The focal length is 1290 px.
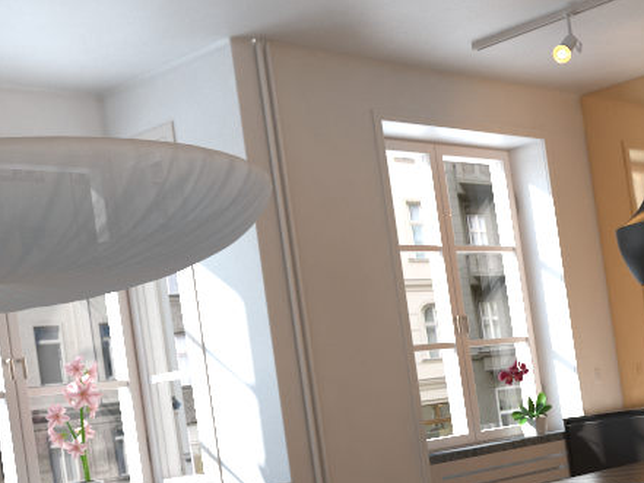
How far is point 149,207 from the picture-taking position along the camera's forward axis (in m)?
2.67

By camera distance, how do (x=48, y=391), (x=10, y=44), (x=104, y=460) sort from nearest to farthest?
(x=10, y=44)
(x=48, y=391)
(x=104, y=460)

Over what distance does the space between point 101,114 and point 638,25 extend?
2.69m

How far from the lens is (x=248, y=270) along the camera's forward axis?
18.9 ft

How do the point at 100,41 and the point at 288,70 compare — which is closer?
the point at 100,41

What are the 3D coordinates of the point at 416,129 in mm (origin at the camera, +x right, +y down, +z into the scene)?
(494, -574, 6798)

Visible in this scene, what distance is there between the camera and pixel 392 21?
5943 millimetres

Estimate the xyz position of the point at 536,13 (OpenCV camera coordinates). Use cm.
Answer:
(100, -105, 613)

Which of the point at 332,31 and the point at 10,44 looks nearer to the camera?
the point at 10,44

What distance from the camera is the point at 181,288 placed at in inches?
239

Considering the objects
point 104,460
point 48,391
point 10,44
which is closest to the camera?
point 10,44

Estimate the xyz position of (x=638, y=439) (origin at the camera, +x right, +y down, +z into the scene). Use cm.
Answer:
(170, 106, 679)

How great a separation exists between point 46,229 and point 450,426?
49.6m

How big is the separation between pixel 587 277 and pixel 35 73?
3422 millimetres

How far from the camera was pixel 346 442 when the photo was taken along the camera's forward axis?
5876 mm

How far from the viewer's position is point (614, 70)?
7407 millimetres

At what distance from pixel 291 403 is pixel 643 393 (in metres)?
2.79

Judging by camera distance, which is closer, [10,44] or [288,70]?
[10,44]

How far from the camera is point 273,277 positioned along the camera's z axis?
5752 mm

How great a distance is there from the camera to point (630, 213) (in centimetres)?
766

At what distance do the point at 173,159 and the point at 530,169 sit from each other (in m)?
5.19

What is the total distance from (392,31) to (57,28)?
155cm

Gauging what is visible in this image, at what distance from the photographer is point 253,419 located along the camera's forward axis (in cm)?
575
